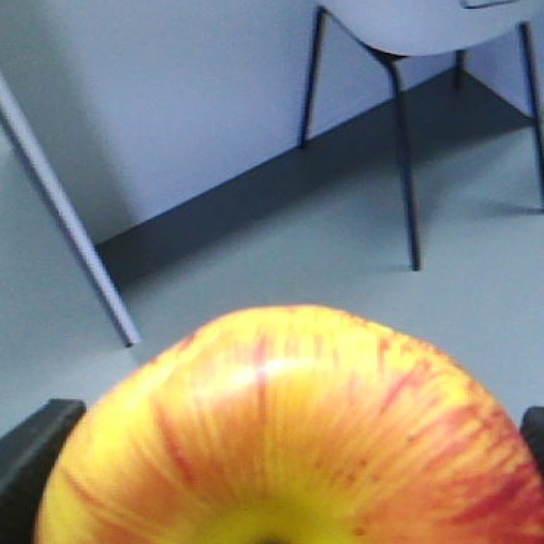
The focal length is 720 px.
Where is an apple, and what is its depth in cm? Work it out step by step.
Position in the image: (296, 489)
Edges: (50, 477), (540, 477)
Size in the image = 540 - 50 = 490 px
Physical size ≈ 6.5 cm
Distance from the camera = focal length * physical size / size in the image = 720 * 6.5 / 490 = 9.6 cm
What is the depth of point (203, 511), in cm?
9.3
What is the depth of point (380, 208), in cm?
174.3
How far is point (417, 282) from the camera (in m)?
1.599
